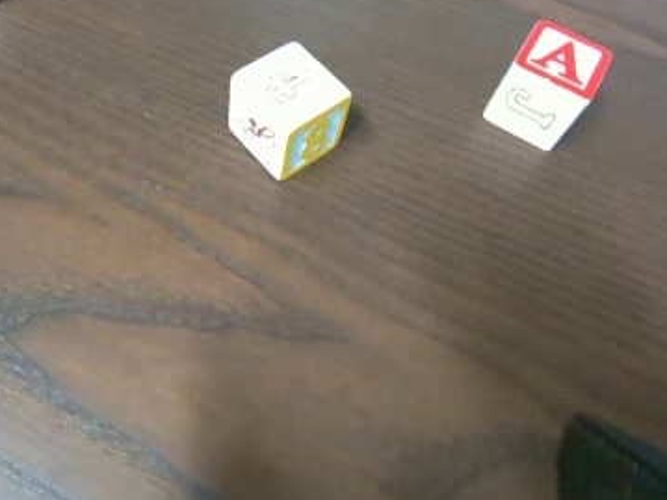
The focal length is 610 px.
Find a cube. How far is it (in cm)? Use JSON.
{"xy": [290, 99], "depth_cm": 20.2}
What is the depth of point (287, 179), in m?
0.22
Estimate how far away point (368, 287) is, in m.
0.20
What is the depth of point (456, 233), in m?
0.22
